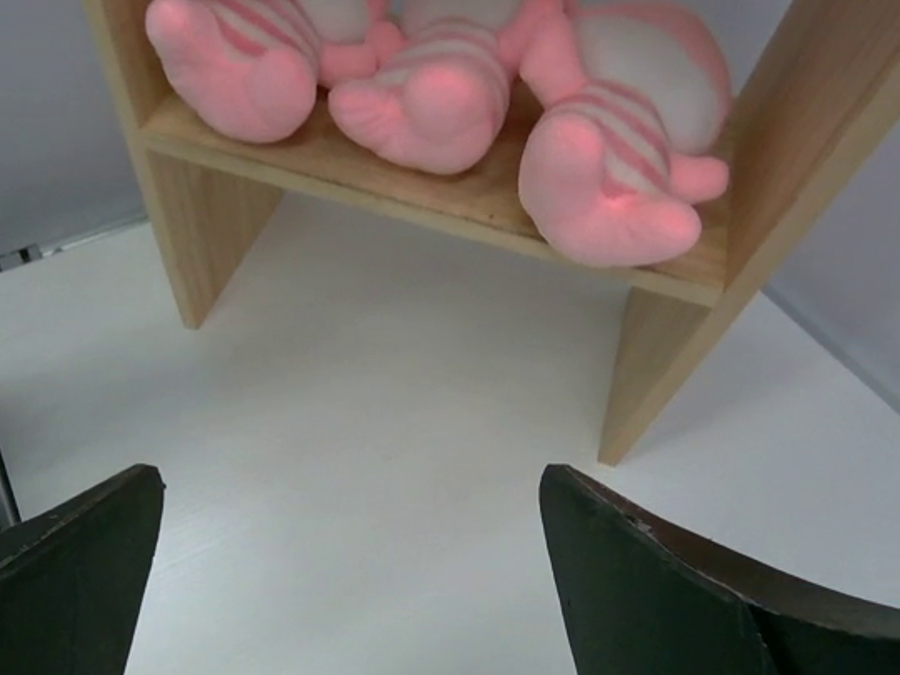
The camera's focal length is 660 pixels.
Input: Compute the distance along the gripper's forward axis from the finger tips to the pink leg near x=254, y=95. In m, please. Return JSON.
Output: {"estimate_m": 0.282}
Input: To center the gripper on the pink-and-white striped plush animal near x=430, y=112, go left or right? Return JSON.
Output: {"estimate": "right"}
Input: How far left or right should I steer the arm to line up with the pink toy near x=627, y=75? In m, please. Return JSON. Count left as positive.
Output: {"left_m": -0.144}
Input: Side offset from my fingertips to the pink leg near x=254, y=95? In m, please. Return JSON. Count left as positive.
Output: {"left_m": 0.059}
